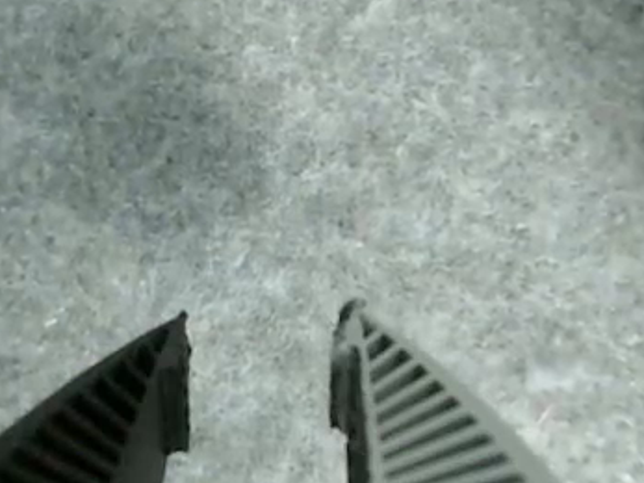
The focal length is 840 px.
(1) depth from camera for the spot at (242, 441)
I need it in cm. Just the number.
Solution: 16.7
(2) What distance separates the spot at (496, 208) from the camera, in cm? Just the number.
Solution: 16.7
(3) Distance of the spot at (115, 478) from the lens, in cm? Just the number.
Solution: 9.4
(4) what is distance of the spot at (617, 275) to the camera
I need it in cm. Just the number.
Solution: 16.7
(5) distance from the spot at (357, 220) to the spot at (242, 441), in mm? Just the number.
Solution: 50
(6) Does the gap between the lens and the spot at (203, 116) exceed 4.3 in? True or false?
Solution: true
